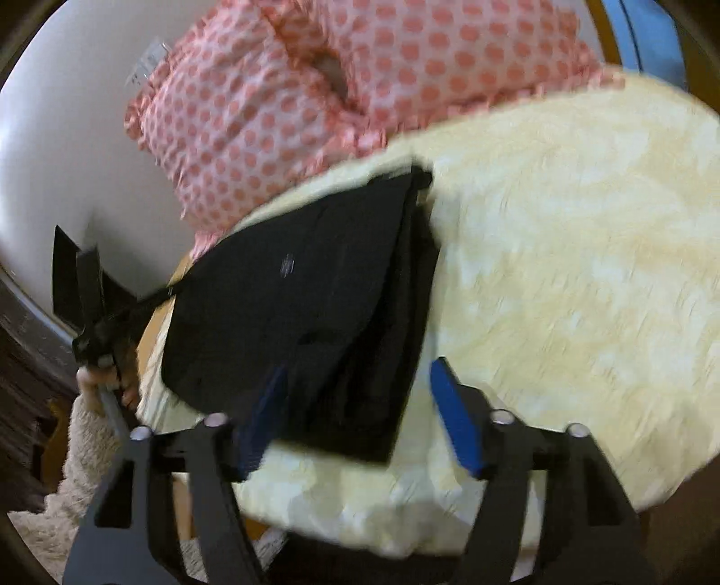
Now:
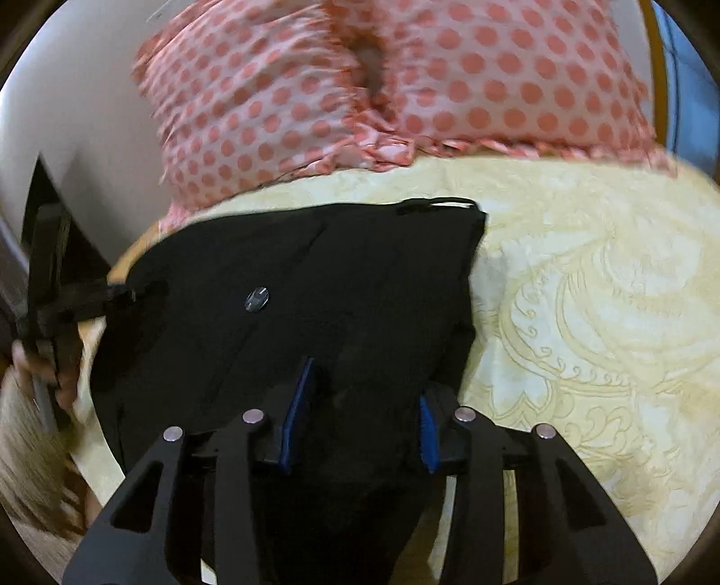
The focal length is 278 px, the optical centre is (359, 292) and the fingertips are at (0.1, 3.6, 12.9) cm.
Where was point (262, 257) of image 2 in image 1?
[277, 252]
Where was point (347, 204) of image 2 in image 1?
[340, 192]
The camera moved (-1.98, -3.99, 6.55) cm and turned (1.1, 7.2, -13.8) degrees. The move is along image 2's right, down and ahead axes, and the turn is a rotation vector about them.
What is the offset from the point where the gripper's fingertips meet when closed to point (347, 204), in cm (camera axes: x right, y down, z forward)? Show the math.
In image 1: (340, 192)
Lens distortion: small
With the camera's turn undone = (340, 192) rotated by (-1.1, -7.2, 13.8) degrees = (329, 191)
Shift in x = 329 - 347 = -18 px
Pixels from centre = 329 - 359 = -30 px
Depth = (focal length × move right - pixels from centre × move ahead) / shift = (278 × (-1.98) - (-30) × 6.55) / (-18) = (-550.44 - (-196.5)) / (-18) = -353.94 / (-18) = 19.7 cm
Right of the camera ≈ -0.9 cm
Down from the camera ≈ -6.4 cm
From the fingertips = (right, down, depth) - fingertips = (-0.9, -6.4, 19.7) - (0.1, 3.6, 12.9) = (-1.0, -10.0, 6.8) cm
Would the fingertips close on that exact spot? no
